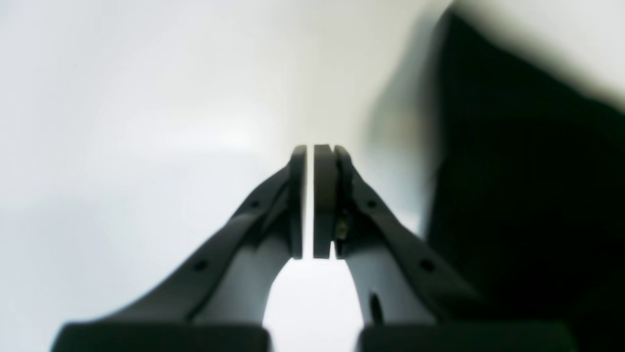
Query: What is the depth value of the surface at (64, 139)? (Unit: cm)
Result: 13.8
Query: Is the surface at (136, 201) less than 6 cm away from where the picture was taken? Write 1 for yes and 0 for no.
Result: 0
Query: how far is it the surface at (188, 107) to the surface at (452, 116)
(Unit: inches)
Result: 5.9
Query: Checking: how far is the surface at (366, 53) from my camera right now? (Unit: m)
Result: 0.157
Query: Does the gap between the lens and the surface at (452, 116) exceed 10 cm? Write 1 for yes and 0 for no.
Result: 1
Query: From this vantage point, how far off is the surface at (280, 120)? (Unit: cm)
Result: 14.6
